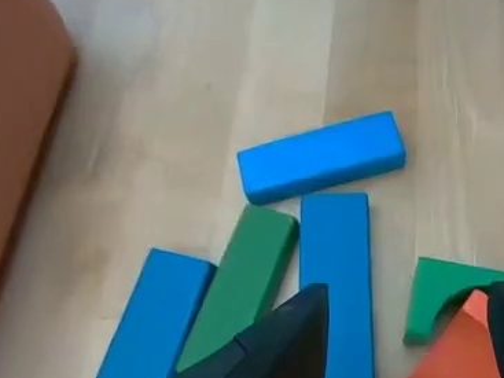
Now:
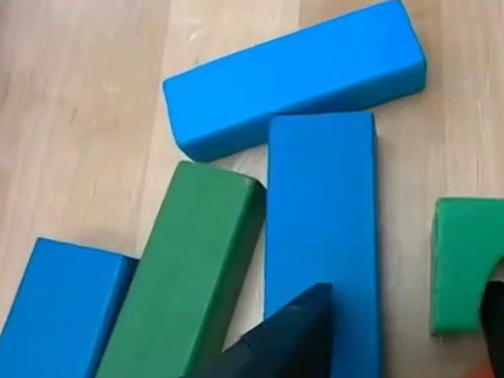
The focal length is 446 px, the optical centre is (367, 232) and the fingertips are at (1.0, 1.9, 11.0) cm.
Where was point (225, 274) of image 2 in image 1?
[274, 276]
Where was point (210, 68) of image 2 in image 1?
[267, 147]
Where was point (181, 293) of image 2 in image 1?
[245, 289]
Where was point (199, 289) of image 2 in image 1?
[257, 285]
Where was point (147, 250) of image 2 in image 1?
[222, 262]
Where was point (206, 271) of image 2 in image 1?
[261, 275]
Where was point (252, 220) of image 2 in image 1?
[291, 242]
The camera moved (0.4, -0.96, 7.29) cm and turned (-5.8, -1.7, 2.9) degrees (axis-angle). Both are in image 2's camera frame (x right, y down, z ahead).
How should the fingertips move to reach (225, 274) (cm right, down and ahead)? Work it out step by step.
In image 1: (274, 276)
Lens distortion: small
Without the rotation = (274, 276) rotated by (5.8, 1.7, -2.9) degrees = (289, 235)
Disparity in x = 289 - 225 = 64 px
Pixels from centre = 289 - 367 = -78 px
Depth = (focal length × move right - pixels from centre × move ahead) / disparity = (446 × 0.4 - (-78) × 7.29) / 64 = (178.4 - (-568.62)) / 64 = 747.02 / 64 = 11.7 cm
Right of the camera = (x - centre x) × depth / focal length = (225 - 367) × 11.7 / 446 = -3.7 cm
Down from the camera = (y - centre y) × depth / focal length = (274 - 232) × 11.7 / 446 = 1.1 cm
Offset = (right, down, depth) - fingertips = (-3.7, 1.1, 11.7) - (1.0, 1.9, 11.0) = (-4.7, -0.8, 0.7) cm
If I closed now, would that point be between the fingertips? maybe
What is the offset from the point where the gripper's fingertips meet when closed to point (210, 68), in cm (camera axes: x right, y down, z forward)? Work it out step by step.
In image 1: (267, 147)
Lens distortion: small
Without the rotation = (267, 147) rotated by (5.8, 1.7, -2.9) degrees = (273, 105)
Disparity in x = 273 - 210 = 63 px
Pixels from centre = 273 - 367 = -94 px
Depth = (focal length × move right - pixels from centre × move ahead) / disparity = (446 × 0.4 - (-94) × 7.29) / 63 = (178.4 - (-685.26)) / 63 = 863.66 / 63 = 13.7 cm
Right of the camera = (x - centre x) × depth / focal length = (210 - 367) × 13.7 / 446 = -4.8 cm
Down from the camera = (y - centre y) × depth / focal length = (68 - 232) × 13.7 / 446 = -5.0 cm
Offset = (right, down, depth) - fingertips = (-4.8, -5.0, 13.7) - (1.0, 1.9, 11.0) = (-5.8, -6.9, 2.7) cm
If I closed now, would that point be between the fingertips? no
